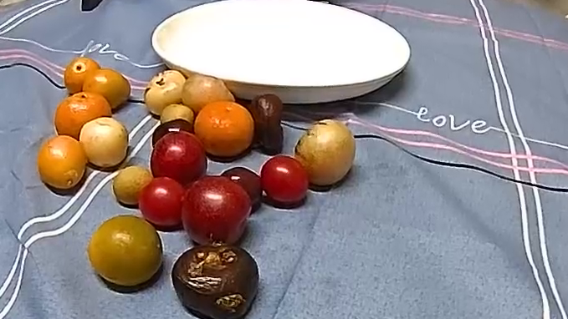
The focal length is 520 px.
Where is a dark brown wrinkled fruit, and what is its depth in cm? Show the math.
Location: (213, 277)
Edges: (174, 267), (256, 294)
Size in pixels = sqrt((256 - 174)^2 + (294 - 267)^2) = 86 px
True size: about 4.4 cm
Distance = focal length * true size / size in pixels = 520 * 4.4 / 86 = 26.6 cm
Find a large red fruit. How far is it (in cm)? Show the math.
Location: (218, 210)
Edges: (182, 211), (251, 209)
Size in pixels = sqrt((251 - 182)^2 + (211 - 209)^2) = 69 px
True size: about 4.0 cm
Distance = focal length * true size / size in pixels = 520 * 4.0 / 69 = 30.1 cm
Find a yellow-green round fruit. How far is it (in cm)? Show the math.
Location: (125, 244)
Edges: (124, 215), (124, 287)
Size in pixels = 287 - 215 = 72 px
True size: about 3.9 cm
Distance = focal length * true size / size in pixels = 520 * 3.9 / 72 = 28.2 cm
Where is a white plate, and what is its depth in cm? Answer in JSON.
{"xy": [302, 52], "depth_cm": 52.7}
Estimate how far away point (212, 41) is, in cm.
53.1
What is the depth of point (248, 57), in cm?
51.2
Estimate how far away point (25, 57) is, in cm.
49.6
